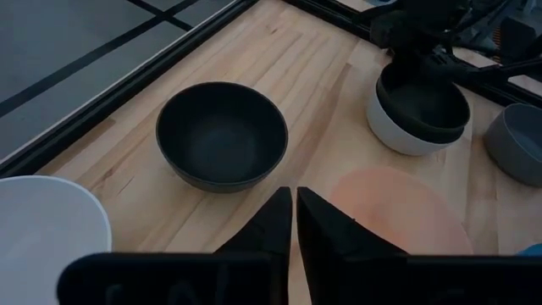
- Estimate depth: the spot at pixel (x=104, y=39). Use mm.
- 1818 mm
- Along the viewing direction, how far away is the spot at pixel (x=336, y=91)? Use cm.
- 51.3 cm
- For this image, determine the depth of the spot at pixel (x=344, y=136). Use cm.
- 45.1 cm
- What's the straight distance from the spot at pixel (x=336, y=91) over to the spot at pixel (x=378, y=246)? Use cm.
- 48.3 cm
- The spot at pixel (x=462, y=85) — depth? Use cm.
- 62.8 cm
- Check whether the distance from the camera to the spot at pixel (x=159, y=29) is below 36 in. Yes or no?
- no
